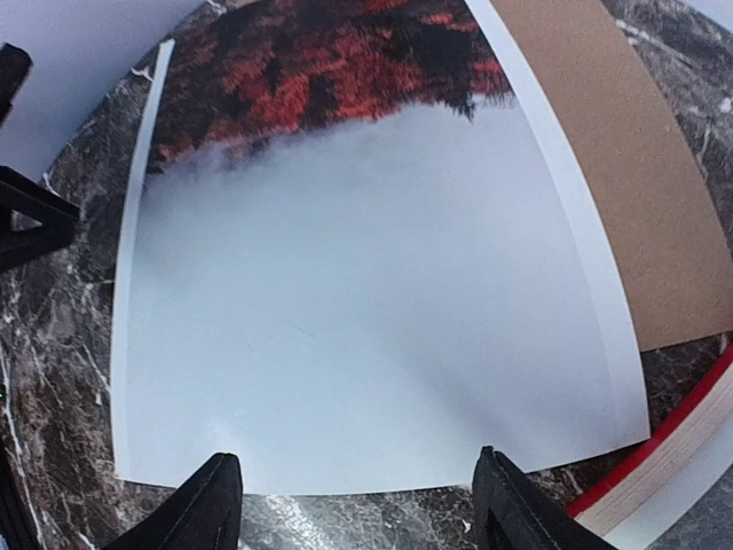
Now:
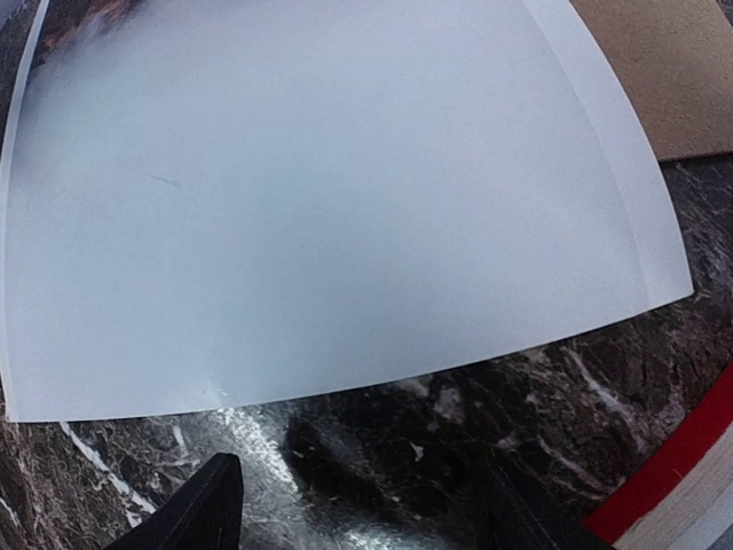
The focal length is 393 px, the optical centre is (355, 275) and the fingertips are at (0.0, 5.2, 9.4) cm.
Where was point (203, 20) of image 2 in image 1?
[326, 192]
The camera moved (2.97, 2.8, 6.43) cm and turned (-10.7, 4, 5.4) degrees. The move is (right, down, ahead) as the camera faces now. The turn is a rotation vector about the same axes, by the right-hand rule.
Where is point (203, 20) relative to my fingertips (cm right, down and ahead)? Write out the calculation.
Match in image 1: (326, 192)
Lens distortion: too large to triangulate
Depth by eye ≈ 13.5 cm
Right of the camera ≈ -6.5 cm
Down from the camera ≈ -11.0 cm
Offset = (right, down, depth) − fingertips = (-6.5, -11.0, 13.5) − (0.0, 5.2, 9.4) = (-6.5, -16.2, 4.1) cm
Between the fingers? no
